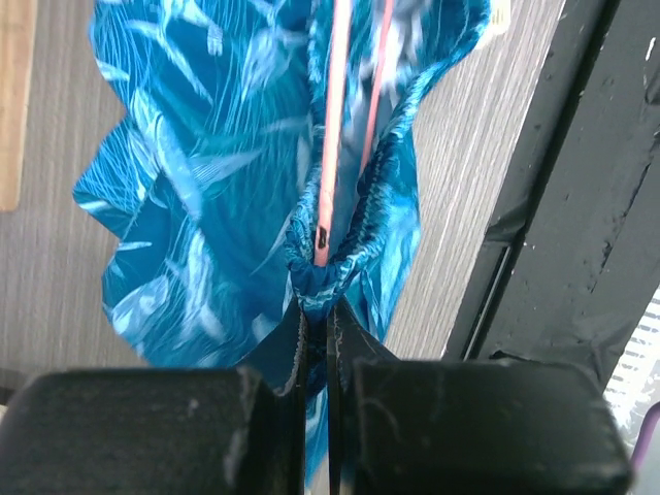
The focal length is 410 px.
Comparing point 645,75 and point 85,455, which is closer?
point 85,455

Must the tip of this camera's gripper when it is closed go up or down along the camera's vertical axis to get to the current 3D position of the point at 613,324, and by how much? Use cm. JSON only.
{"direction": "down", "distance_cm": 3.8}

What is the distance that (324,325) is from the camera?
0.393 ft

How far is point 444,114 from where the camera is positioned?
281 mm

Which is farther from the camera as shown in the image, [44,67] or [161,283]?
[44,67]

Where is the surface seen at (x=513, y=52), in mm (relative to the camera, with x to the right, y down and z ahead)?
(122, -133, 270)

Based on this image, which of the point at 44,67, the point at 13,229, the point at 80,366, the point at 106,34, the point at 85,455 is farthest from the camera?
the point at 80,366

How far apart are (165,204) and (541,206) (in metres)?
0.261

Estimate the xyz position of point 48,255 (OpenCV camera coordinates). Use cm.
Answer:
(-22.8, 0.4, 32.4)

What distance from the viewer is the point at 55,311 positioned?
0.334 metres

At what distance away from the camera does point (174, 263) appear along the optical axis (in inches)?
10.45

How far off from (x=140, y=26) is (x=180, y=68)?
3.0 centimetres

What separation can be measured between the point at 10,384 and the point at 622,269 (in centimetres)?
50.7

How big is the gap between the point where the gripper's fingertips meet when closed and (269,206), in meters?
0.124

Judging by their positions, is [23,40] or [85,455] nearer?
[85,455]

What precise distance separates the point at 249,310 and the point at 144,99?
0.463 feet

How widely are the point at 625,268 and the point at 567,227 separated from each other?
5.2cm

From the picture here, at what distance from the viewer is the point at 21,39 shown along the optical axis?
0.913ft

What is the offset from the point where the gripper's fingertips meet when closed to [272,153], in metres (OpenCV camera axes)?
(-0.034, -0.080, 0.108)

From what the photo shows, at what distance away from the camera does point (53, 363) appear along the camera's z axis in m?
0.345

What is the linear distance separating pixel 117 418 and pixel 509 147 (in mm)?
302

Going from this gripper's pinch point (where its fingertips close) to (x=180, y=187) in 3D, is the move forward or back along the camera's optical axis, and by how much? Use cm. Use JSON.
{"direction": "forward", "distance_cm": 9.5}

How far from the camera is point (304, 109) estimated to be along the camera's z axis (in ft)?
0.841

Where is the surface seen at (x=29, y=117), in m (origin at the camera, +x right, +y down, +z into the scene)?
(-0.226, -0.100, 0.300)

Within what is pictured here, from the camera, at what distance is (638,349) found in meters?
0.303

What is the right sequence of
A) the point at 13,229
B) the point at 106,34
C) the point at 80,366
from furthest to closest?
the point at 80,366 → the point at 13,229 → the point at 106,34

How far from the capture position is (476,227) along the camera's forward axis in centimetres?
29.6
